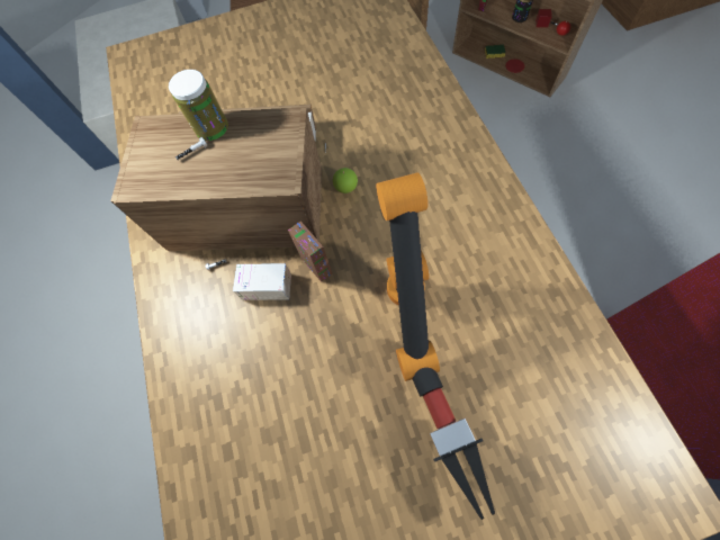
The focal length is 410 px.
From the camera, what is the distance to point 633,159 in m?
1.958

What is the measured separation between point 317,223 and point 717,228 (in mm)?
1827

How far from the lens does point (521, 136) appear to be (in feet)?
6.748

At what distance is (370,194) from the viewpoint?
1.138 m

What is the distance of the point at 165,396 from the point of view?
3.126 feet

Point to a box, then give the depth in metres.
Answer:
(311,250), 0.904 metres

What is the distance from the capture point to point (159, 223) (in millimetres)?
969

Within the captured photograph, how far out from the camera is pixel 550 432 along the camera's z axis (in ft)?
2.843

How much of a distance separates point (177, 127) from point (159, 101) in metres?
0.489

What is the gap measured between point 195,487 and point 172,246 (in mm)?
588

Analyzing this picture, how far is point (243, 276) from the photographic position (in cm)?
99.0

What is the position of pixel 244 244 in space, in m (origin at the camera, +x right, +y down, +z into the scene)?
(-0.305, -0.067, 1.073)

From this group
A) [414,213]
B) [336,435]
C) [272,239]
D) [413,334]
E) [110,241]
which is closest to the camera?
[414,213]

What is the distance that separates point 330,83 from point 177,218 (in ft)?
2.268

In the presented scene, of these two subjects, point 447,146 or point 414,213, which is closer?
point 414,213

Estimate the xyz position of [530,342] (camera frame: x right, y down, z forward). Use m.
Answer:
(0.396, 0.169, 0.945)

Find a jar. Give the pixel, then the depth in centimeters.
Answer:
(198, 105), 84.1 centimeters

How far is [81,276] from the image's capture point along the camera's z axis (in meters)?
1.910

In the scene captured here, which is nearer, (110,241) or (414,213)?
(414,213)
